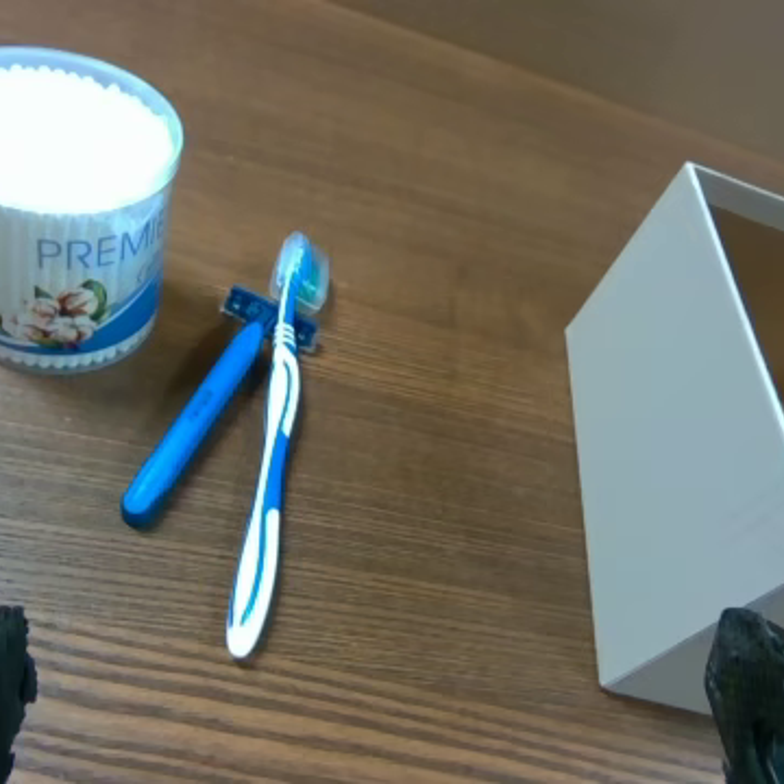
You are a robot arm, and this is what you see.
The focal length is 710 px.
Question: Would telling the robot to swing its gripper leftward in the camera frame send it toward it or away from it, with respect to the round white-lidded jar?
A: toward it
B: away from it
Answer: A

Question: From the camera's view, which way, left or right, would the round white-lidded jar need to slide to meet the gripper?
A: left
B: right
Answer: B

